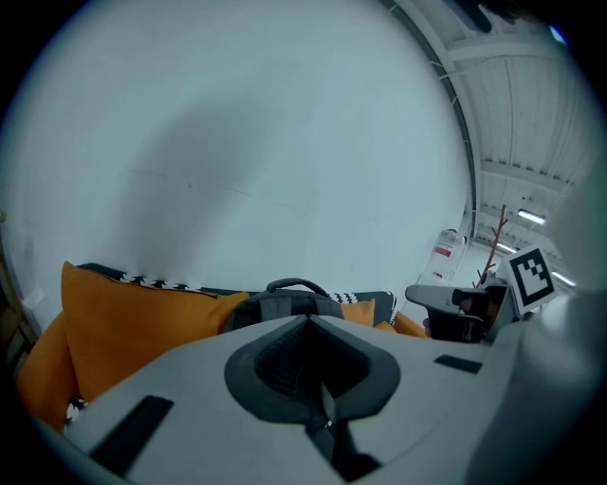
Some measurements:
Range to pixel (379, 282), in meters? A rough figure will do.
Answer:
0.82
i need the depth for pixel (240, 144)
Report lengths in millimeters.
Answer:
308
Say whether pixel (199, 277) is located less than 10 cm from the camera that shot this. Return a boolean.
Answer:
false
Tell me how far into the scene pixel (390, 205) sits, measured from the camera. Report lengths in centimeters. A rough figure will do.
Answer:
64
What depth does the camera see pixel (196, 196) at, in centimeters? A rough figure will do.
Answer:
30
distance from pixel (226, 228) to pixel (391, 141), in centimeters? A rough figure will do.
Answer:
77
